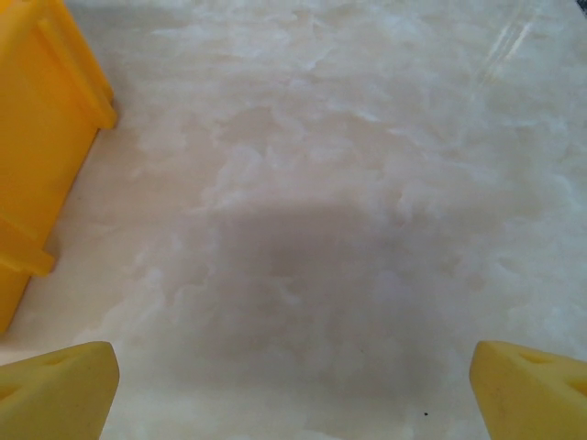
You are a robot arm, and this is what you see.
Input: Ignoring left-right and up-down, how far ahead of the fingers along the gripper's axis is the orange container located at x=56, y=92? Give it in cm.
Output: approximately 10.5 cm
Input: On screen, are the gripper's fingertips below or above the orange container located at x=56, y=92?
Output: below
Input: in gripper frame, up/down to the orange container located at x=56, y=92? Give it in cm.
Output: up by 5.6 cm
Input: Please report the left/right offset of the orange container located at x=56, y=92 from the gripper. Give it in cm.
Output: left by 10.9 cm
